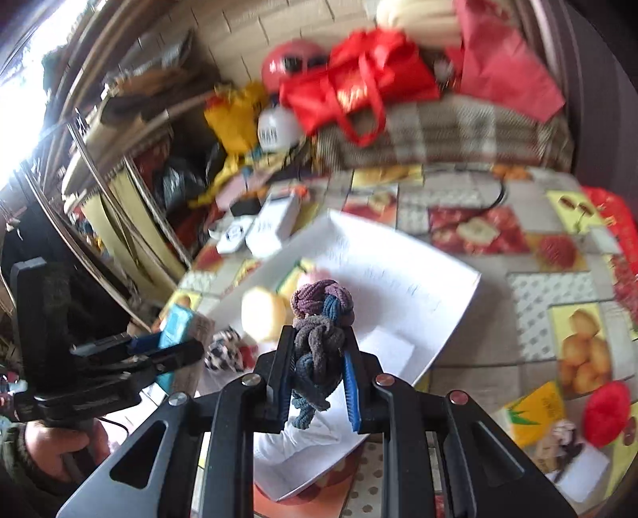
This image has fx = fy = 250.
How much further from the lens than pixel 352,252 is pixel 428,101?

3.9 inches

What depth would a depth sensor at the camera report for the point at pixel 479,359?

7.9 inches

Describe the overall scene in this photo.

A black gripper holds a knotted rope object above a shallow white box on a table with a patterned, food-themed covering. Various small items lie in and around the box, and red bags rest on plaid fabric in the background. At the left, a hand grips a black handheld device near some metal rails.

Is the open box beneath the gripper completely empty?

No, there are several items inside it.

